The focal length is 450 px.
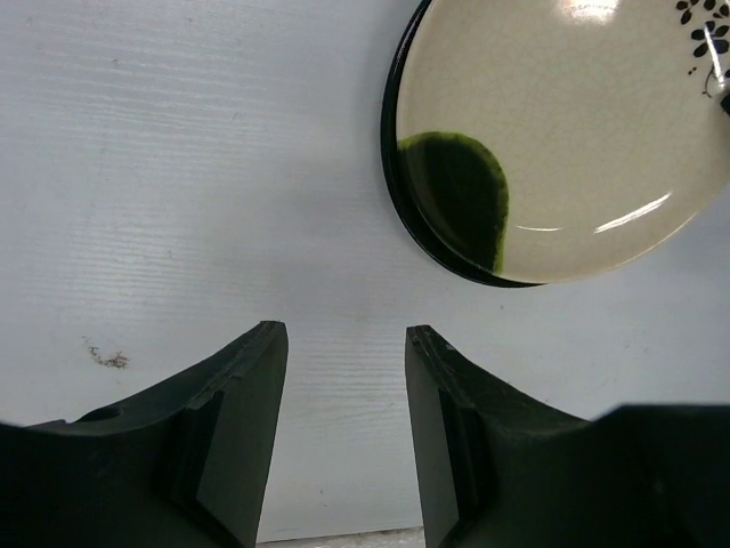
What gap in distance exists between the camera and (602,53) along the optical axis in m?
0.19

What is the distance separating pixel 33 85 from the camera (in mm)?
156

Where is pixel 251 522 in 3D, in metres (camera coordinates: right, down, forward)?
(-0.026, 0.058, 0.106)

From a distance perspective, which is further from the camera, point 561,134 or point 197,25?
point 561,134

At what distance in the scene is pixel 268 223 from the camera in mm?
194

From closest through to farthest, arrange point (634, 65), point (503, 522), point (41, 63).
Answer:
point (503, 522) < point (41, 63) < point (634, 65)

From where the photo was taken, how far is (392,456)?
27.0 centimetres

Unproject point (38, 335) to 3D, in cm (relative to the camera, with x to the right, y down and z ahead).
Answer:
(-14.1, 2.4, 19.3)

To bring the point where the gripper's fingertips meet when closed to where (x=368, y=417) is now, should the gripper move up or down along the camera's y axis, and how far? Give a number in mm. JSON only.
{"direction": "down", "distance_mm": 60}

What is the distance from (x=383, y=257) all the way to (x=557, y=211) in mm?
88

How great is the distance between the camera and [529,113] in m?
0.20

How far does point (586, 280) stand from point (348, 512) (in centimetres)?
20.2

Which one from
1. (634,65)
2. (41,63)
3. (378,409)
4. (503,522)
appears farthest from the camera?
(378,409)

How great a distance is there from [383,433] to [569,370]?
0.12 meters

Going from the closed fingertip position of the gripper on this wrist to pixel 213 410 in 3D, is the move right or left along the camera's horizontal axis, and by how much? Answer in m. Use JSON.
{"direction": "left", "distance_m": 0.021}

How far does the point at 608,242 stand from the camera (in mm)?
226

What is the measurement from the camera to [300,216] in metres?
0.20

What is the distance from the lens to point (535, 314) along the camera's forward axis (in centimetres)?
24.6

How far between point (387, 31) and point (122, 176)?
4.65 inches

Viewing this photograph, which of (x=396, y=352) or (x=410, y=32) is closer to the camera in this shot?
(x=410, y=32)

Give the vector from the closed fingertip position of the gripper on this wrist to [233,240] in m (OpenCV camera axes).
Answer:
(-0.050, -0.035, 0.045)

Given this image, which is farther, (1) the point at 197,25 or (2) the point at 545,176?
(2) the point at 545,176

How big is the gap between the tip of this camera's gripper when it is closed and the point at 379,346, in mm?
87

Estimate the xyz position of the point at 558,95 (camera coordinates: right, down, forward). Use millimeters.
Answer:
(88, -83, 197)

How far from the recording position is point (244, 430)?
98 millimetres

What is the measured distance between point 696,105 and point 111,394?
0.31m

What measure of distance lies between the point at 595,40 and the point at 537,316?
13.6 cm
